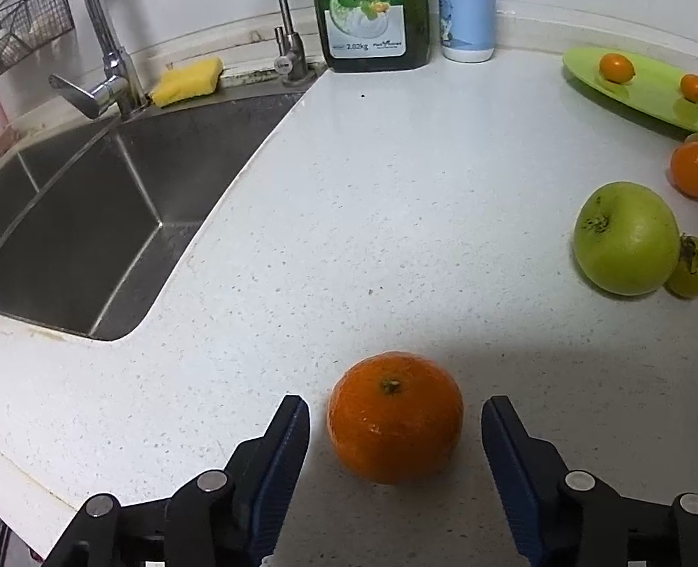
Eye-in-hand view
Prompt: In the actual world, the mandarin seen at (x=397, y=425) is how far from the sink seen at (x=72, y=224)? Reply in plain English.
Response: ~54 cm

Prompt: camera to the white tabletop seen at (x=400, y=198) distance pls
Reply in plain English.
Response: I'd say 22 cm.

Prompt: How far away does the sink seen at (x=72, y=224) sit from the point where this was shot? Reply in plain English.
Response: 45 cm.

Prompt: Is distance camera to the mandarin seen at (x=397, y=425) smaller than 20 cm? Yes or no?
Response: yes

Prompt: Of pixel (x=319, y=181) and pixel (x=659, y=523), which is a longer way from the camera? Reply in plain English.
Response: Pixel (x=319, y=181) lies farther out.

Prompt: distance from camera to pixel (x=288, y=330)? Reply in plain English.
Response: Looks like 17 cm.

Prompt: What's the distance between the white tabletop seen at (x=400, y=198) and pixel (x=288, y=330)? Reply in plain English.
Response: It comes to 10 cm.

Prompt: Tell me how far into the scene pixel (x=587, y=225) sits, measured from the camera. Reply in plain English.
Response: It's 15 cm away.

